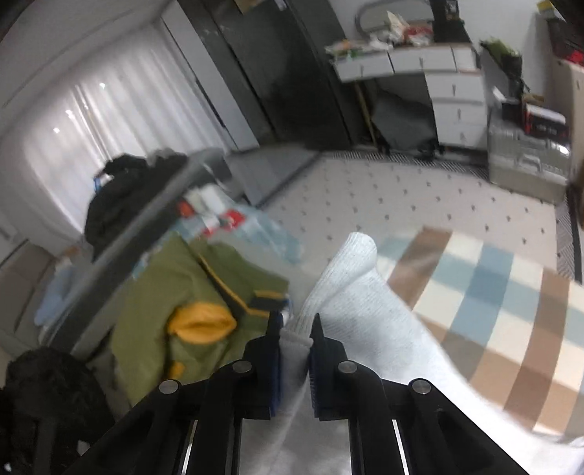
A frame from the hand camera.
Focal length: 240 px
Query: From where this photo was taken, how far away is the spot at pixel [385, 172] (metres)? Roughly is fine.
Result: 1.40 m
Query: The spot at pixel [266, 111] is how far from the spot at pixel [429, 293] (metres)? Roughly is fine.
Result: 2.14 m
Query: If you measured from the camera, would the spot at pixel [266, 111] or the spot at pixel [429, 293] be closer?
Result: the spot at pixel [429, 293]
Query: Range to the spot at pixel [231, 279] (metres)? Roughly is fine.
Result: 0.24 m
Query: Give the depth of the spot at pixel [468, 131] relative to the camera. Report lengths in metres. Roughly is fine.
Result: 0.99 m
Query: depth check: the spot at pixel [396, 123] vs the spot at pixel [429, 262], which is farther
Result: the spot at pixel [396, 123]
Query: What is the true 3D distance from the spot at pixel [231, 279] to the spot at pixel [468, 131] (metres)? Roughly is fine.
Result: 1.43 m
